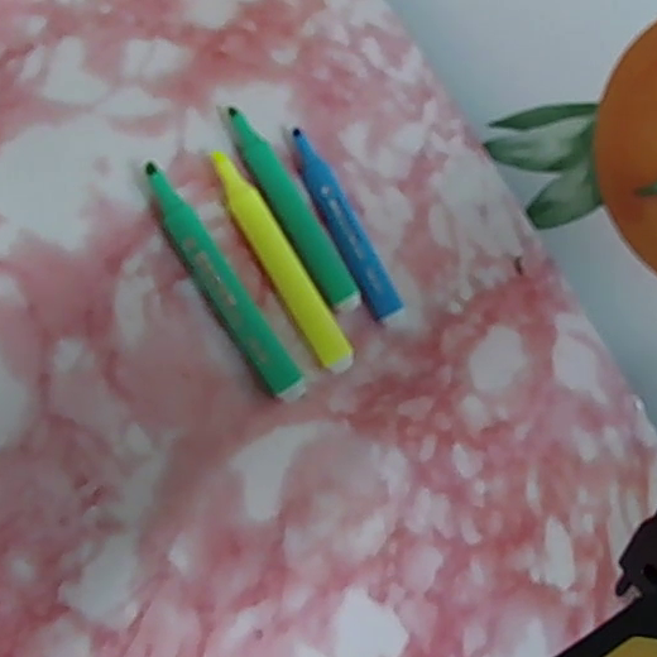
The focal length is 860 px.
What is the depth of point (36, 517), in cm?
25.6
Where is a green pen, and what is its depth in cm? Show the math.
Position in the image: (209, 267)
Edge pixels: (145, 173), (294, 397)
Apparent span = √((294 - 145)² + (397 - 173)²) = 269 px
Physical span ≈ 12.0 cm
Distance from the camera = focal length · physical span / apparent span = 860 · 12.0 / 269 = 38.4 cm
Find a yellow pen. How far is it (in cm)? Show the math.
Position in the image: (303, 307)
Edge pixels: (215, 153), (343, 369)
Apparent span = √((343 - 215)² + (369 - 153)²) = 251 px
Physical span ≈ 12.2 cm
Distance from the camera = focal length · physical span / apparent span = 860 · 12.2 / 251 = 41.8 cm
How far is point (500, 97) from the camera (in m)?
0.70
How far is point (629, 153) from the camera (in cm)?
68.8
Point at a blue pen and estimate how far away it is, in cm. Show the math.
Position in the image: (321, 182)
Edge pixels: (294, 129), (391, 315)
Apparent span = √((391 - 294)² + (315 - 129)²) = 210 px
Physical span ≈ 11.6 cm
Distance from the camera = focal length · physical span / apparent span = 860 · 11.6 / 210 = 47.5 cm
